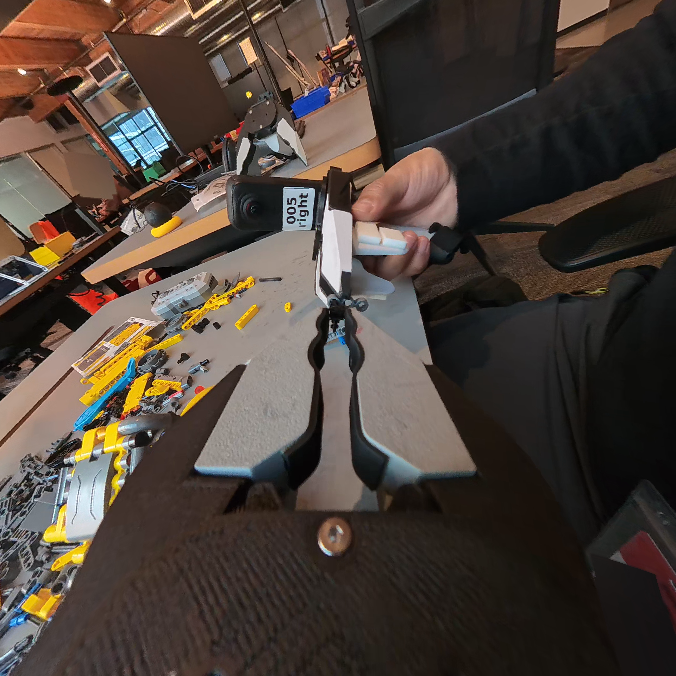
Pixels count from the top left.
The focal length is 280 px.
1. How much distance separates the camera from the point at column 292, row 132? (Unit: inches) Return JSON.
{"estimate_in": 20.2}
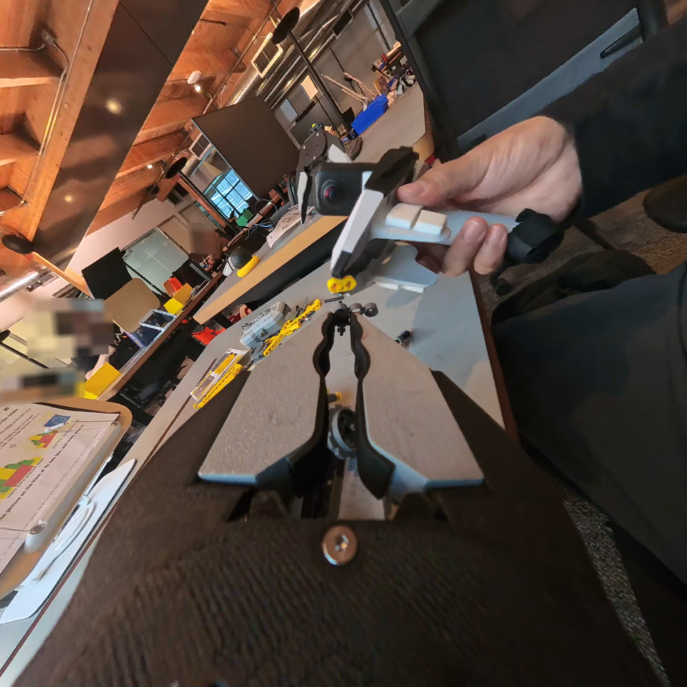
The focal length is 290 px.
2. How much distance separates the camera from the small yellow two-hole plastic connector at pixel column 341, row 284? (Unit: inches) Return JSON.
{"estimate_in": 6.2}
